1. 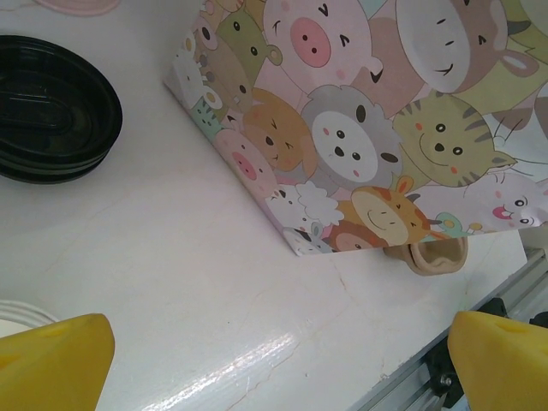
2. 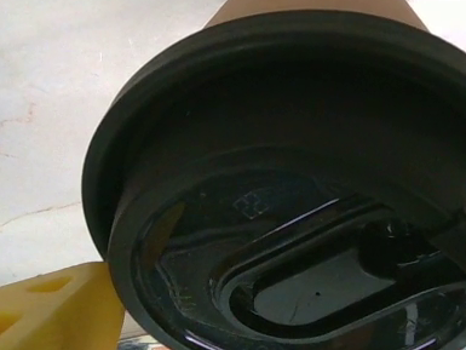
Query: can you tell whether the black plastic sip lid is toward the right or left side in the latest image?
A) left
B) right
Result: B
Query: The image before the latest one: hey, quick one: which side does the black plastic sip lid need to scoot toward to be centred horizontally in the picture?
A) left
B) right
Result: B
